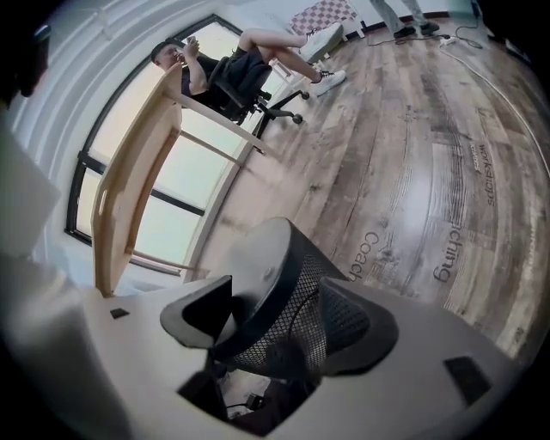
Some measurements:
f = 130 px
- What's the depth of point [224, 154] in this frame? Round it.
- ~113 centimetres
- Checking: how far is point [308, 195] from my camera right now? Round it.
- ~50 centimetres
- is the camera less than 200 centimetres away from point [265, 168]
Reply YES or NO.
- YES
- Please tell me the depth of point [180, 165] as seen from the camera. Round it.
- ~120 centimetres
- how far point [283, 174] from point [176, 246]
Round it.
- ~157 centimetres
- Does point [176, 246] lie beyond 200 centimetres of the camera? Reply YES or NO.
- NO
